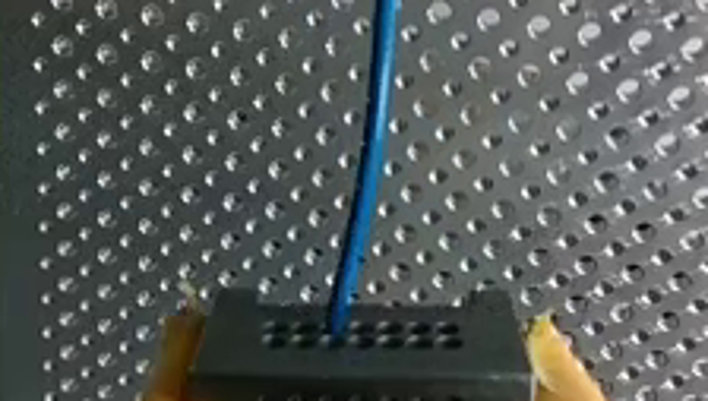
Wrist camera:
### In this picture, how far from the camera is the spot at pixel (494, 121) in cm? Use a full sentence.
The z-distance from the camera to the spot at pixel (494, 121) is 39.9 cm.

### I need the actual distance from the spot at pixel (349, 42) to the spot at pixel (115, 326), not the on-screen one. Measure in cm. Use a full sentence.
The spot at pixel (349, 42) and the spot at pixel (115, 326) sit about 19.1 cm from each other.

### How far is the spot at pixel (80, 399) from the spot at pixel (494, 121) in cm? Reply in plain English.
Straight-line distance, the spot at pixel (80, 399) to the spot at pixel (494, 121): 26.2 cm.

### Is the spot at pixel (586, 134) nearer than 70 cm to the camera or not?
yes

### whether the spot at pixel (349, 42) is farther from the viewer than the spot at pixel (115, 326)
no

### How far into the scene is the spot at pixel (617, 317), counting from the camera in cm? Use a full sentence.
From where the picture was taken, the spot at pixel (617, 317) is about 42.8 cm away.

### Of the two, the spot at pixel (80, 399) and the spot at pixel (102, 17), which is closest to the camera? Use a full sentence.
Between the spot at pixel (102, 17) and the spot at pixel (80, 399), the nearer to the camera turns out to be the spot at pixel (102, 17).

